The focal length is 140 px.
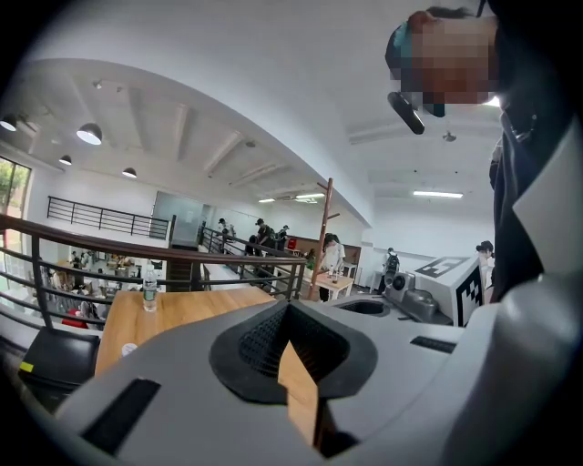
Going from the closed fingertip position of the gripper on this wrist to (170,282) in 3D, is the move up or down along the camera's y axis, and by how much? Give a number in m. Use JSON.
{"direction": "down", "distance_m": 0.282}

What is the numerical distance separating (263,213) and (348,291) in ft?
18.730

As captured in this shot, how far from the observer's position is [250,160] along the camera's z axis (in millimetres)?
3926

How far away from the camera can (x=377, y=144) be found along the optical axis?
2.171 meters

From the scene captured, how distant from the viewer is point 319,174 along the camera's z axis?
5.364 feet

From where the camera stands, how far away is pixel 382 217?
12.890ft

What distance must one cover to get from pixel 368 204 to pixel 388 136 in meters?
1.904

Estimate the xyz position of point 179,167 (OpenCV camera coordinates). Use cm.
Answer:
(-424.3, -259.9, 419.4)

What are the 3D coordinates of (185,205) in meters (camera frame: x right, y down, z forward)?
(-4.492, -1.239, 5.061)

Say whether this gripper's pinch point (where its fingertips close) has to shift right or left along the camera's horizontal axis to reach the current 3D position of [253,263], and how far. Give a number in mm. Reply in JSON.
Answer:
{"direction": "left", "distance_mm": 324}

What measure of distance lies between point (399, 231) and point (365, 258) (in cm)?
136.9

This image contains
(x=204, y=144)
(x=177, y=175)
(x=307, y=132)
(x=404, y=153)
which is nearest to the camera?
(x=307, y=132)

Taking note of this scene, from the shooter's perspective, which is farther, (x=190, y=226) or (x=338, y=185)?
(x=190, y=226)

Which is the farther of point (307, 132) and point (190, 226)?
point (190, 226)

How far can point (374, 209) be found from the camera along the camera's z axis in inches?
160.85

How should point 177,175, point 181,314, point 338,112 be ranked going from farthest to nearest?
point 177,175 → point 338,112 → point 181,314

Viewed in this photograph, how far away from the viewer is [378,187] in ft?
11.913

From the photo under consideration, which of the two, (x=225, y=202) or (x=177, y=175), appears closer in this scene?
(x=177, y=175)

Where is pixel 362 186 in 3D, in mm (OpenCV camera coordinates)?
(1732, -1140, 2962)

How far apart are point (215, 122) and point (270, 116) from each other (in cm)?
270.8

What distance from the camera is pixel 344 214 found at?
4.706m

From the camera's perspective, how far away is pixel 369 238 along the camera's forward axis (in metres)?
4.088

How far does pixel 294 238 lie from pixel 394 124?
198.91 inches

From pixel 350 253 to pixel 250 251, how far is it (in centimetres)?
332.6

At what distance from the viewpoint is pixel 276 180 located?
4.828 metres

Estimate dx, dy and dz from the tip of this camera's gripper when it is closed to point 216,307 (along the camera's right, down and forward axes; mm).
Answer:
(-418, 360, 557)

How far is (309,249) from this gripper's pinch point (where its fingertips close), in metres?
5.545
